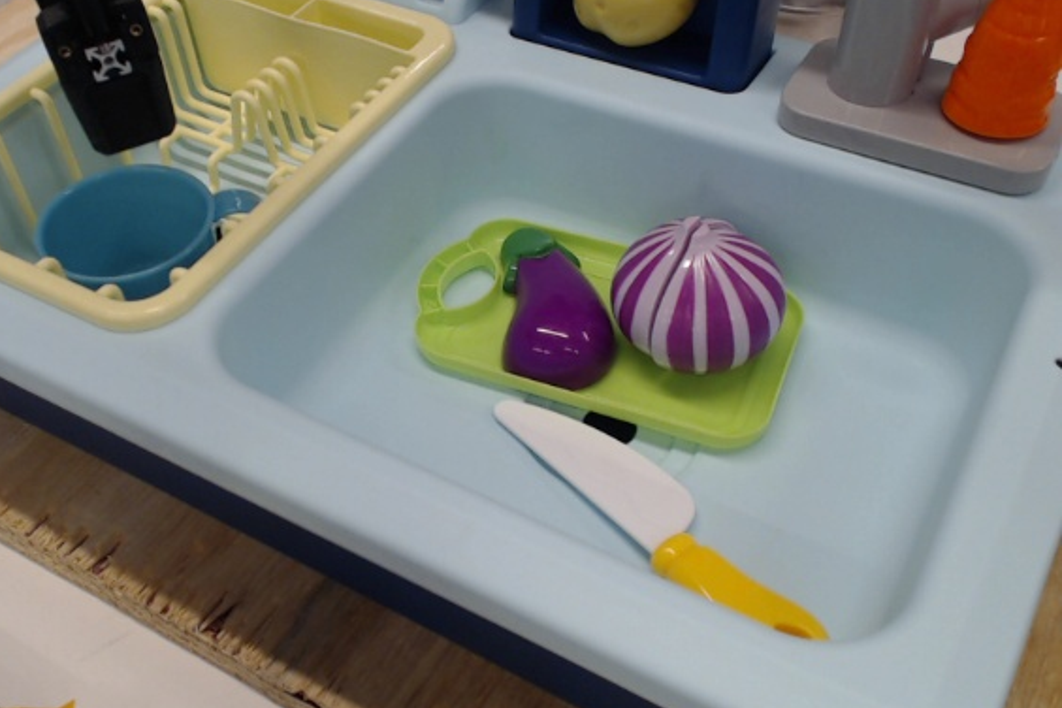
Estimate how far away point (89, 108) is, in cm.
32.8
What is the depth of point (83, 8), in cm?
30.0
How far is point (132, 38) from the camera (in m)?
0.32
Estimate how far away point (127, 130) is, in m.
0.35
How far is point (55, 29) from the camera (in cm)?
30.7
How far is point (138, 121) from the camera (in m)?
0.34
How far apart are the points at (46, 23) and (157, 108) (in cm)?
4.4
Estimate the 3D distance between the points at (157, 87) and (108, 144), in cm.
2.4
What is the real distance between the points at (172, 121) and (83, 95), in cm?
2.9
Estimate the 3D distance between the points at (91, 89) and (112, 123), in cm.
1.3
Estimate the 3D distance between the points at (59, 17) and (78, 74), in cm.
1.6
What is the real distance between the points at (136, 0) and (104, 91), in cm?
3.3
